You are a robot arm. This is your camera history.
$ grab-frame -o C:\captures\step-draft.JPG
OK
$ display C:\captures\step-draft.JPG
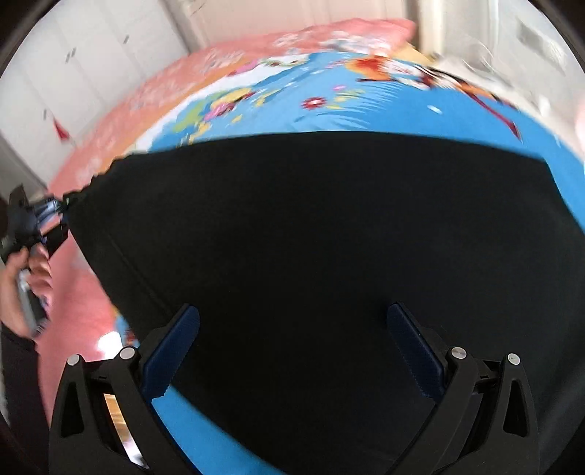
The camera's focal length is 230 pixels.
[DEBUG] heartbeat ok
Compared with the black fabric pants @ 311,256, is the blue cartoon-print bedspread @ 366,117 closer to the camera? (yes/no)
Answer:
No.
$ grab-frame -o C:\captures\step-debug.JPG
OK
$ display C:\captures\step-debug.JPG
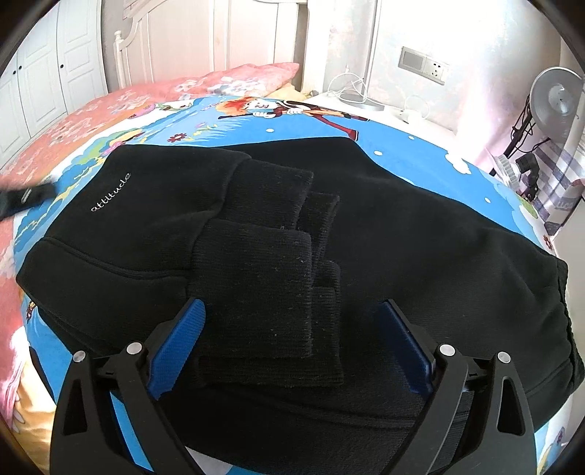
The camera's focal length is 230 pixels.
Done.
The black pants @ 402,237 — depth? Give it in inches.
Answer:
About 6.8 inches from the camera.
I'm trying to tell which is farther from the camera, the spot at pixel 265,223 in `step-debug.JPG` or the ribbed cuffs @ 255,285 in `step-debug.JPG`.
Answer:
The spot at pixel 265,223 in `step-debug.JPG` is more distant.
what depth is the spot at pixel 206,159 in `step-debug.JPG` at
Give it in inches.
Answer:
Approximately 6.8 inches.
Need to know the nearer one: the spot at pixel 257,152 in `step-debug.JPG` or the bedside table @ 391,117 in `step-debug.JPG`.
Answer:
The spot at pixel 257,152 in `step-debug.JPG`, by the look of it.
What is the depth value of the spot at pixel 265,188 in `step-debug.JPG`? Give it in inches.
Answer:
It's about 6.1 inches away.
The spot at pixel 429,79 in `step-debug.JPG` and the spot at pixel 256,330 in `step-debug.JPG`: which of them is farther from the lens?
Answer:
It's the spot at pixel 429,79 in `step-debug.JPG`.
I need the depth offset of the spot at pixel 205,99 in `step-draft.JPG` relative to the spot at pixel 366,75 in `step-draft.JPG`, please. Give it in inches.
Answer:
The gap is 4.7 inches.
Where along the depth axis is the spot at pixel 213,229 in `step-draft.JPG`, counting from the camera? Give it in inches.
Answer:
Roughly 6.0 inches.
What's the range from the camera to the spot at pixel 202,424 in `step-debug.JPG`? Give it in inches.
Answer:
3.3 inches or so.
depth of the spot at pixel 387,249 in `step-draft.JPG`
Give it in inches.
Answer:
Maybe 4.9 inches.
